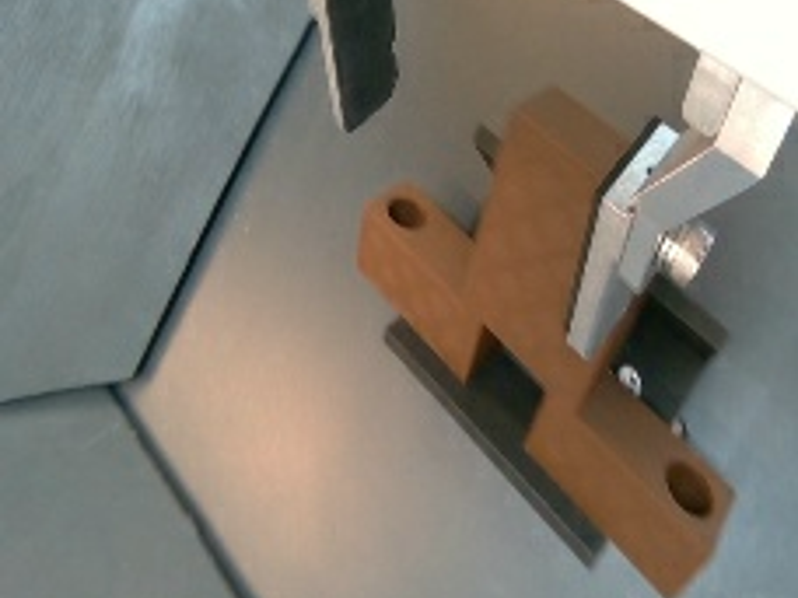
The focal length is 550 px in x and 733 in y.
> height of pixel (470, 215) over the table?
Relative to the table, the height of pixel (470, 215) is 0.0 inches.
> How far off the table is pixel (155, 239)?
Pixel (155, 239) is 0.9 inches above the table.
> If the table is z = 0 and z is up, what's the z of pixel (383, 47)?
Relative to the table, the height of pixel (383, 47) is 5.4 inches.
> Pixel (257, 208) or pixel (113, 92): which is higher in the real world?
Of pixel (257, 208) and pixel (113, 92), pixel (113, 92) is higher.
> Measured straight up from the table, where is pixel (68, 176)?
Measured up from the table, pixel (68, 176) is at 2.3 inches.
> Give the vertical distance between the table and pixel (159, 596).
Measured up from the table, pixel (159, 596) is at 1.1 inches.
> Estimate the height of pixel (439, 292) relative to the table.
Relative to the table, the height of pixel (439, 292) is 1.9 inches.
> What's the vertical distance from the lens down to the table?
The lens's height over the table is 10.6 inches.
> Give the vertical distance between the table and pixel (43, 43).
Relative to the table, the height of pixel (43, 43) is 3.2 inches.
